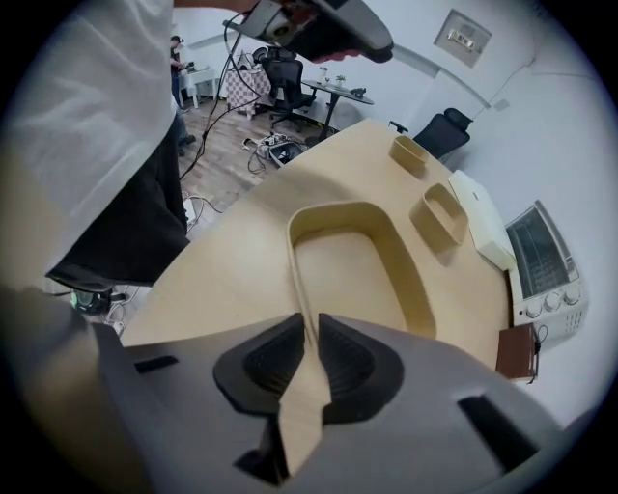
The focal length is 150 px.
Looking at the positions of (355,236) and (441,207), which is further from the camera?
(441,207)

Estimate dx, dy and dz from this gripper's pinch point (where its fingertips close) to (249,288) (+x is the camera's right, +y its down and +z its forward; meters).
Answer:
(-0.054, -0.008, 0.028)

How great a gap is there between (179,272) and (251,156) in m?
1.620

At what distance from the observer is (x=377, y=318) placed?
0.465ft

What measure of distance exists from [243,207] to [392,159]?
1.286ft

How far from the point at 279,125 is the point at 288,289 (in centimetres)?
245.2

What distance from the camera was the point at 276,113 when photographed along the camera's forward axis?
78.01 inches

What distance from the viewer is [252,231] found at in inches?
6.41

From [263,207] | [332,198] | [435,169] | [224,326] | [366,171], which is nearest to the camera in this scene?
[224,326]

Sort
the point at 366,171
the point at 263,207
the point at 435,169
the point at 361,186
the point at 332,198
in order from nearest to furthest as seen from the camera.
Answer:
the point at 263,207 < the point at 332,198 < the point at 361,186 < the point at 366,171 < the point at 435,169

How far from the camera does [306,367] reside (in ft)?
0.364

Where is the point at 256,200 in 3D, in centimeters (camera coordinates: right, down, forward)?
(-7.3, -5.8, 18.4)

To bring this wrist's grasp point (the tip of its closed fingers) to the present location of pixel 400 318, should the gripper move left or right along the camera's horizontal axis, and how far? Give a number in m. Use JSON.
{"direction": "right", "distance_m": 0.113}

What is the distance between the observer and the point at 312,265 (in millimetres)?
160

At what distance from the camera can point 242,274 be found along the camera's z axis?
139 mm

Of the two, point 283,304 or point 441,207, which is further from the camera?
point 441,207

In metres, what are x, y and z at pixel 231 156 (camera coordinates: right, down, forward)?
(-0.845, -0.920, 1.298)

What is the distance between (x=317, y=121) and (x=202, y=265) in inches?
102.79

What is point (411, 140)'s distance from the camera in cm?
37.4

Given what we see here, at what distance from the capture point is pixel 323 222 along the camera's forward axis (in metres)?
0.172

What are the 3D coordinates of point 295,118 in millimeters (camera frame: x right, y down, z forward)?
(-246, -2052, 1943)

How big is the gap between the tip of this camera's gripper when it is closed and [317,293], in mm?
42

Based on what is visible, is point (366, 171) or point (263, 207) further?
point (366, 171)

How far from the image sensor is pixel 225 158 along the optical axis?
4.171 ft

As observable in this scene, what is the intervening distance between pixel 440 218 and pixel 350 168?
231mm

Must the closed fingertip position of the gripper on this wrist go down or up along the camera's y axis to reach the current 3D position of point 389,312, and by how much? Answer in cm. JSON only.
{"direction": "down", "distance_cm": 2.7}

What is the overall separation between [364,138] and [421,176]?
0.655 feet
